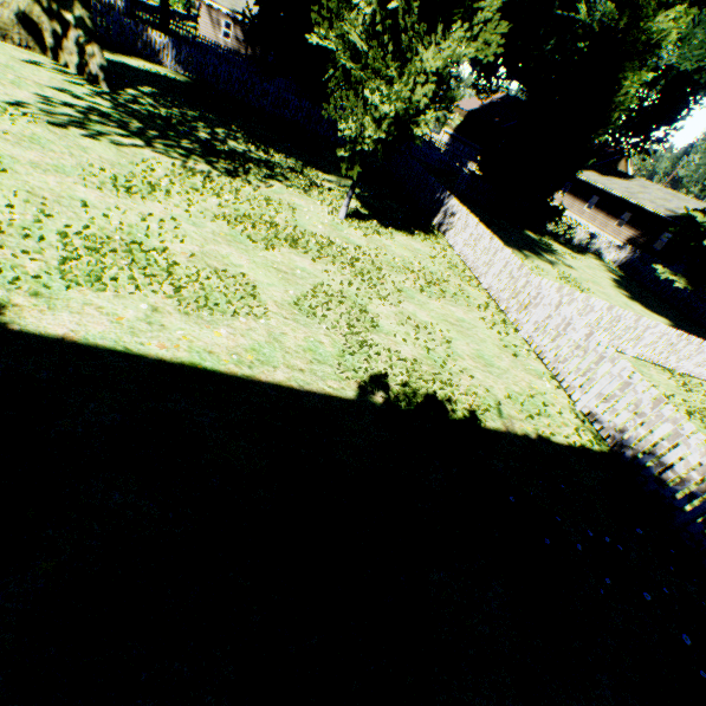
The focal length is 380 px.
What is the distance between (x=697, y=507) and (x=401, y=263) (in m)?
7.75

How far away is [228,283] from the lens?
20.3ft

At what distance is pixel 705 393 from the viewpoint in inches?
495

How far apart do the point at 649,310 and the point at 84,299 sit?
25.0 meters

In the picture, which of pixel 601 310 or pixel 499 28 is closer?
pixel 499 28

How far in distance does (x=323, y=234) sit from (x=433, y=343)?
171 inches

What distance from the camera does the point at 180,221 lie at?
7069 mm

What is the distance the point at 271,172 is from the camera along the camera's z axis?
1325cm

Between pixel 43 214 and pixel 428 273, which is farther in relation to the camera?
pixel 428 273

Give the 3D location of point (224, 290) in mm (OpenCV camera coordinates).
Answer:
(-2036, -992, 5932)

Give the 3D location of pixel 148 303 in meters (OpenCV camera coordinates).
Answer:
(-2.79, -0.68, 5.10)

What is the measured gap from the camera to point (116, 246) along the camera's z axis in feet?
19.0

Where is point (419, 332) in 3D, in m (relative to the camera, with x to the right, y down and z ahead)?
(1.32, -0.41, 7.61)

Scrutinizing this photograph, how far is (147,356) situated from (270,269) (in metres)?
3.39

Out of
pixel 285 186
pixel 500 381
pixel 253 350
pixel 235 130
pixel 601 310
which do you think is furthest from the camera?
pixel 235 130

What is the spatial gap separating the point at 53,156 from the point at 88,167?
1.86ft

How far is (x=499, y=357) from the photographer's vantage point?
829 cm

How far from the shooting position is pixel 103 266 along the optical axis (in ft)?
17.4

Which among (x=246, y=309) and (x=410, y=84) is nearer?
(x=246, y=309)

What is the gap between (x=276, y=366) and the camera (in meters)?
5.17

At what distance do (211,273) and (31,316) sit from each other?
2599mm

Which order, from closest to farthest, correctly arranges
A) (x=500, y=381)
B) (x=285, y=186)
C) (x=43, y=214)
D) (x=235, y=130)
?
(x=43, y=214) < (x=500, y=381) < (x=285, y=186) < (x=235, y=130)

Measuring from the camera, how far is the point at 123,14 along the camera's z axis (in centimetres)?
2919
